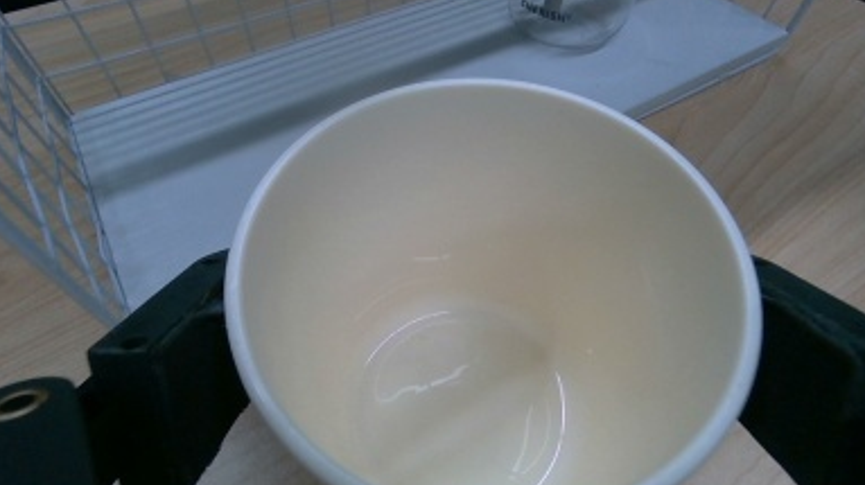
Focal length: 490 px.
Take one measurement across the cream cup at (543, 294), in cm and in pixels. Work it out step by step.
Real span: about 7.7 cm
Opposite edges: (226, 294), (757, 294)
Apparent span = 757 - 226 = 531 px
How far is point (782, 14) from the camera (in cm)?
34.6
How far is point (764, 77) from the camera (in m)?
0.30
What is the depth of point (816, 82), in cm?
29.9
